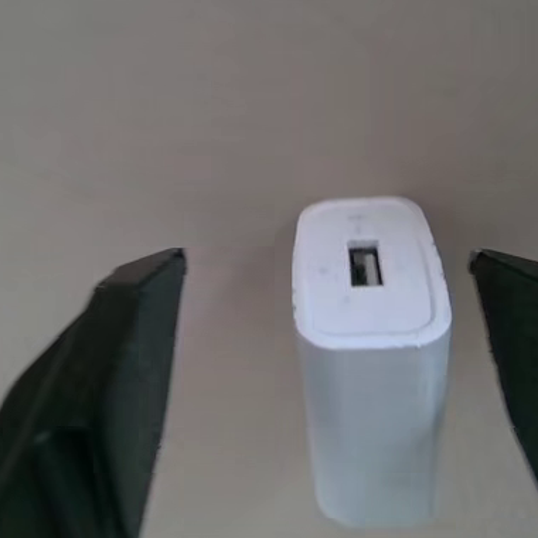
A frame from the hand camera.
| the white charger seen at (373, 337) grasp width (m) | 0.023 |
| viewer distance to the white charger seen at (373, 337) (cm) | 8.2 |
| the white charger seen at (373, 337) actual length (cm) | 6.0 |
